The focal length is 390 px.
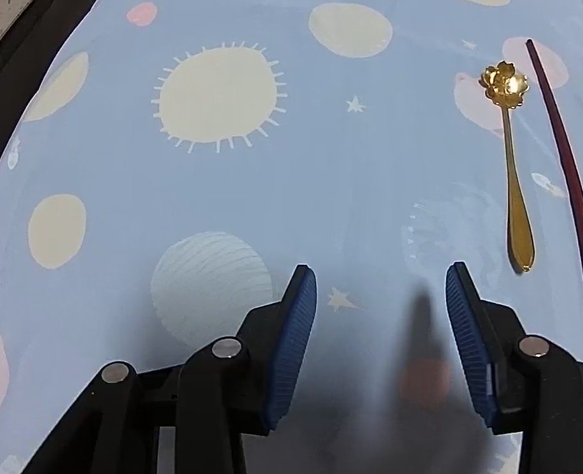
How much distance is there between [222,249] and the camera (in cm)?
15.4

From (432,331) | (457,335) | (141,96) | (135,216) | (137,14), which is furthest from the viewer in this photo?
(137,14)

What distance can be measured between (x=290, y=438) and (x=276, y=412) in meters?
0.057

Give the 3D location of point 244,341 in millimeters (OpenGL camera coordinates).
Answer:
(-12, -25, -93)

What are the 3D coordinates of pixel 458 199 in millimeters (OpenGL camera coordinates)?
(72, 15, -159)

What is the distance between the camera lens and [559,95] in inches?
7.11

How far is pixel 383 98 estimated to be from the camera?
0.179 metres

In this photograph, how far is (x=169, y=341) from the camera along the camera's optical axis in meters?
0.141

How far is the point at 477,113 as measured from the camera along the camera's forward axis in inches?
6.92

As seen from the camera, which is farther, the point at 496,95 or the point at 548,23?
the point at 548,23

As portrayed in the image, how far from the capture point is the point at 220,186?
6.46 inches

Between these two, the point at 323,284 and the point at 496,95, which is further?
the point at 496,95

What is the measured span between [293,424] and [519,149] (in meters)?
0.163

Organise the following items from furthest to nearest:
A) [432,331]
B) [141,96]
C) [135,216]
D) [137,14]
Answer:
1. [137,14]
2. [141,96]
3. [135,216]
4. [432,331]

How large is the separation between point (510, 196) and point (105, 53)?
0.763 feet

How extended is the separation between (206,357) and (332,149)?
0.114 metres

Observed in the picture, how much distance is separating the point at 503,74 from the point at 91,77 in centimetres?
22.9

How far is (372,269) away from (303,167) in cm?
5.3

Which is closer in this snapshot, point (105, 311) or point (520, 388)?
point (520, 388)

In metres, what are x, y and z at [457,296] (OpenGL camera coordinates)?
(0.047, -0.018, -0.105)

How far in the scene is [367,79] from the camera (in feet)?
0.603

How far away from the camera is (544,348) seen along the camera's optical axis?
0.070m

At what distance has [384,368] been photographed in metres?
0.135
